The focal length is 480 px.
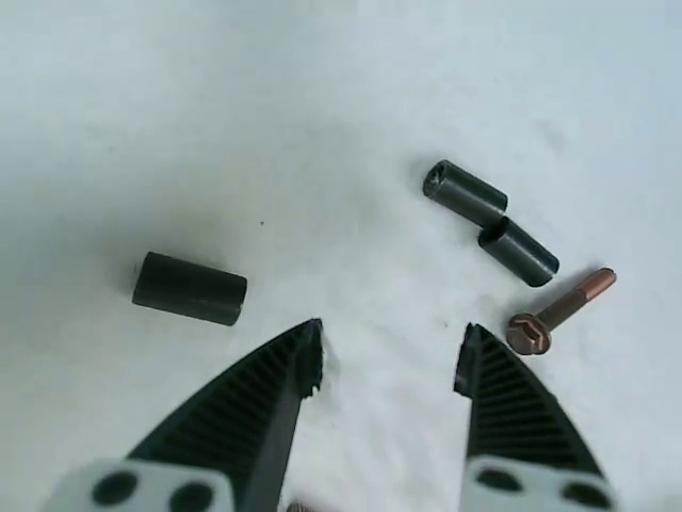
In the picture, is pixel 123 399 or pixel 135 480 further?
pixel 123 399

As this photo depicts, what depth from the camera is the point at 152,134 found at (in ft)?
0.544

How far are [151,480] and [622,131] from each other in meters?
0.281

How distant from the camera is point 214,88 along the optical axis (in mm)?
177

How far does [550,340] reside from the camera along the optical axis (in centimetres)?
20.2

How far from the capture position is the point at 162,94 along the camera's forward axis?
0.555 feet

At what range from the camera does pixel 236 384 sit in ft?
0.334

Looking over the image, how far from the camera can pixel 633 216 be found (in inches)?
10.21

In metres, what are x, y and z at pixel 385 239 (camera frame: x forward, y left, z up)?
(0.197, -0.014, 0.007)

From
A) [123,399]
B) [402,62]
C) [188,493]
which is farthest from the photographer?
[402,62]

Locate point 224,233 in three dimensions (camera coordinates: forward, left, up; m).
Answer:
(0.172, 0.045, 0.008)

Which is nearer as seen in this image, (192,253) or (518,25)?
(192,253)

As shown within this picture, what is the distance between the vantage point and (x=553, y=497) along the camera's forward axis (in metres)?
0.073

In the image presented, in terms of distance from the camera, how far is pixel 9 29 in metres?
0.151

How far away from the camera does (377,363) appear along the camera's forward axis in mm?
189

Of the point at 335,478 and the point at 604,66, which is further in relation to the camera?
the point at 604,66

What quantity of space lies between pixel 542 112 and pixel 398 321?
13.3 centimetres

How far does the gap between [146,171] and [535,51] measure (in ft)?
0.646

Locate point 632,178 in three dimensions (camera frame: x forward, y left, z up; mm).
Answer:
(263, -153, 42)

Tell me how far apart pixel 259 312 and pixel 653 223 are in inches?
8.76

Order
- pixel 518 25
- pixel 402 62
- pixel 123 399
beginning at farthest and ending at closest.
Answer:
pixel 518 25 → pixel 402 62 → pixel 123 399

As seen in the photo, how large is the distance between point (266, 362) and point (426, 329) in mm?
103

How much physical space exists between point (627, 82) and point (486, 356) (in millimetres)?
234
